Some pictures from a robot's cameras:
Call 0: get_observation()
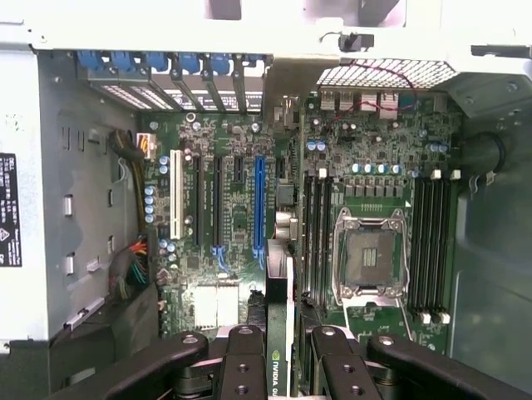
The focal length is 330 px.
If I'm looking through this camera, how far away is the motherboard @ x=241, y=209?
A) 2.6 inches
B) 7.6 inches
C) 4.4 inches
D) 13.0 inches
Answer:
D) 13.0 inches
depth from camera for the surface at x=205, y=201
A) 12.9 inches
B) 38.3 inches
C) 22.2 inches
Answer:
A) 12.9 inches
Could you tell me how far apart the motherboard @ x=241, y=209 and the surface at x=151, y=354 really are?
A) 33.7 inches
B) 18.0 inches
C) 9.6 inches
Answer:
C) 9.6 inches
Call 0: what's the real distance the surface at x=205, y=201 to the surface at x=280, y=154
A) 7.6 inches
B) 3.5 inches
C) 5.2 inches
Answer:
B) 3.5 inches
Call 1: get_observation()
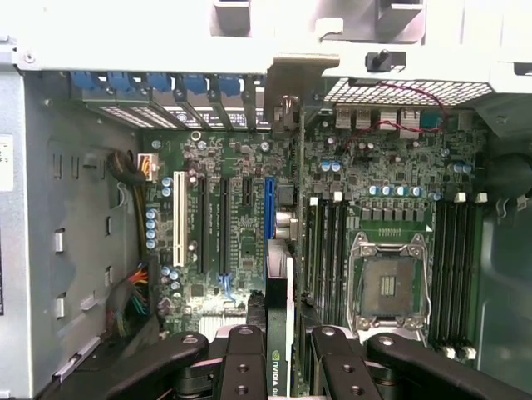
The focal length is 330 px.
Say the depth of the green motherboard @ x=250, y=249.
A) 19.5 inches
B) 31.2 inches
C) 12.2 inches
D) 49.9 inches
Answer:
C) 12.2 inches
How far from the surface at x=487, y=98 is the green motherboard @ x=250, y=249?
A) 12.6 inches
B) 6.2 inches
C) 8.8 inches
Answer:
C) 8.8 inches
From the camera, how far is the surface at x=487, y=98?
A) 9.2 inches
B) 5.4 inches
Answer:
A) 9.2 inches
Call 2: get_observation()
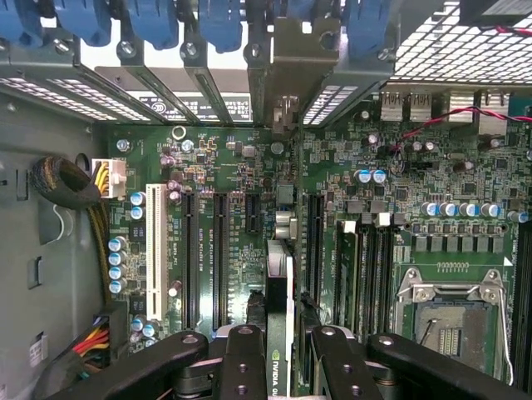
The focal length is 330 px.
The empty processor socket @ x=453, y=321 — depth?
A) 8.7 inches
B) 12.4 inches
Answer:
A) 8.7 inches
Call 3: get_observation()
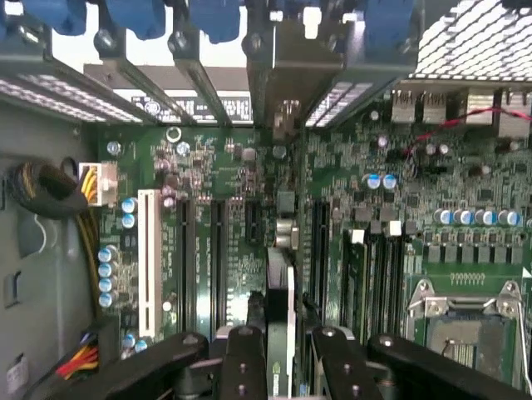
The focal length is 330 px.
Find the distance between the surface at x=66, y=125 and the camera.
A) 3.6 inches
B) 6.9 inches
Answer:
B) 6.9 inches
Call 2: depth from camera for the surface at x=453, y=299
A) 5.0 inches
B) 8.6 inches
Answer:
B) 8.6 inches
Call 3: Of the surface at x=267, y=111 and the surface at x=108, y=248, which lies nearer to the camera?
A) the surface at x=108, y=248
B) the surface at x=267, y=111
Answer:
B) the surface at x=267, y=111
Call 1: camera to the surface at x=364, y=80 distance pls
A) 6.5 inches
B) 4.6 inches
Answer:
A) 6.5 inches
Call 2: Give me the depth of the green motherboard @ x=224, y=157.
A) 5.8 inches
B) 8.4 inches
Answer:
B) 8.4 inches
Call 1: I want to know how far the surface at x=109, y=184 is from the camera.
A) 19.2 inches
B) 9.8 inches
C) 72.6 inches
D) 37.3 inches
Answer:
B) 9.8 inches
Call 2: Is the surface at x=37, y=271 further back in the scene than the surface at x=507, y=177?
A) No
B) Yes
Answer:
A) No
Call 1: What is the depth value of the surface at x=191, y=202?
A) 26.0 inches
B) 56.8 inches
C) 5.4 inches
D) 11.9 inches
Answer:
D) 11.9 inches
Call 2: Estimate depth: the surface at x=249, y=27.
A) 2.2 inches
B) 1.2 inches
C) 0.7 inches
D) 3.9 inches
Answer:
D) 3.9 inches
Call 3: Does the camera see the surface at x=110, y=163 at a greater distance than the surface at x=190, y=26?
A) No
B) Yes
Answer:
B) Yes
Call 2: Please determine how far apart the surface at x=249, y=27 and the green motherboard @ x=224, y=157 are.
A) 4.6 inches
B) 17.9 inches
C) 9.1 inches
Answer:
A) 4.6 inches
